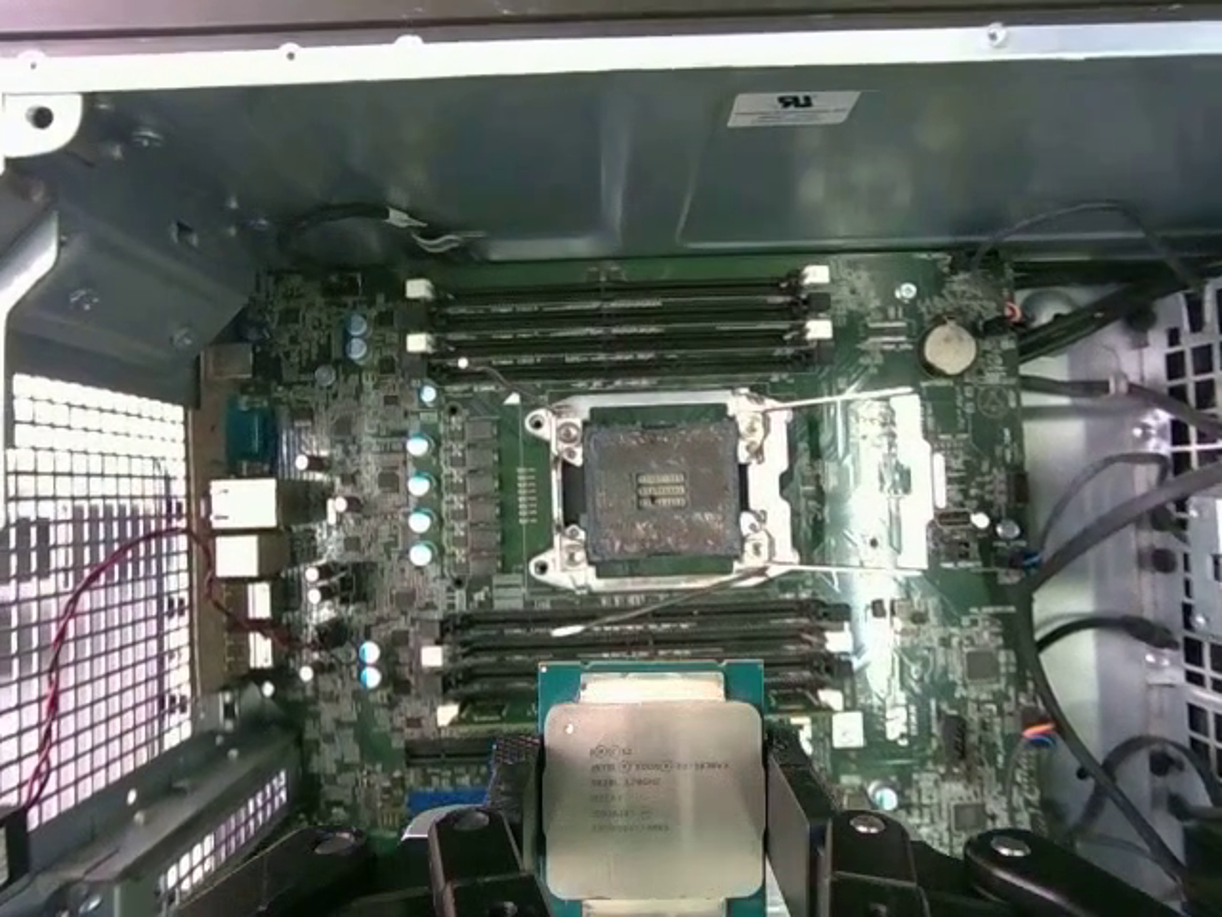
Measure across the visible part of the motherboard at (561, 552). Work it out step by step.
Actual span ~ 28.1 cm
Endpoints: (293, 552), (1026, 552)
Span in pixels = 1026 - 293 = 733 px
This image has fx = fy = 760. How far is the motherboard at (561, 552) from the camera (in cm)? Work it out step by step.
Distance = focal length * actual span / span in pixels = 760 * 28.1 / 733 = 29.1 cm
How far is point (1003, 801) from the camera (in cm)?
29.0
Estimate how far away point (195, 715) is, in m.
0.254
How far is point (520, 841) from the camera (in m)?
0.116
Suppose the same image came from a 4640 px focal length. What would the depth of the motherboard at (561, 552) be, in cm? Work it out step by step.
Distance = focal length * actual span / span in pixels = 4640 * 28.1 / 733 = 177.9 cm
